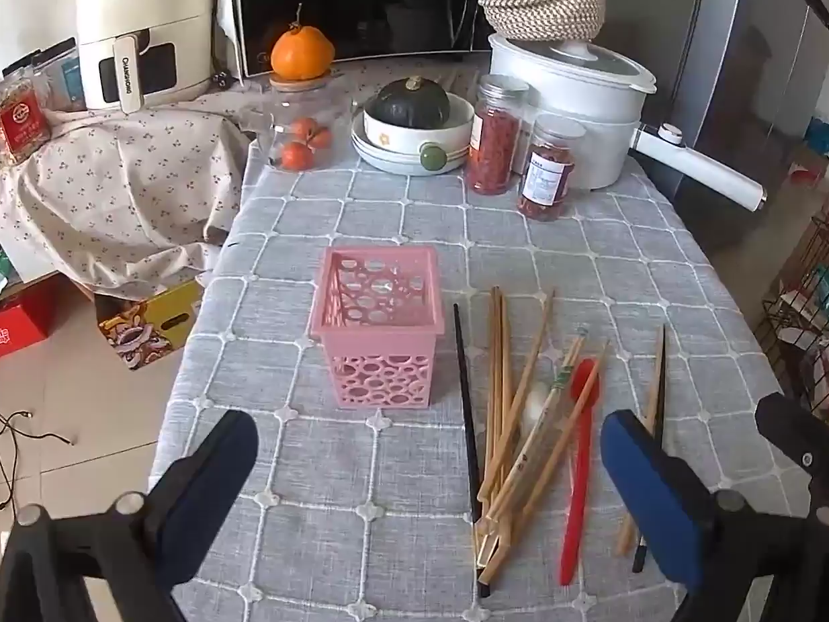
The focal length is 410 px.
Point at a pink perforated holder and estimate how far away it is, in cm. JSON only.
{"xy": [391, 352], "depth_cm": 25.0}
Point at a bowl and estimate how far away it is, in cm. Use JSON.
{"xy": [406, 140], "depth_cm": 47.2}
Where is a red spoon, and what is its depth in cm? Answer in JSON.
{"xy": [574, 528], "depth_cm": 23.6}
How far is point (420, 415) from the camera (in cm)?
30.1
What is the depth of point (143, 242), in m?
0.554
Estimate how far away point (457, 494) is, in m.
0.259
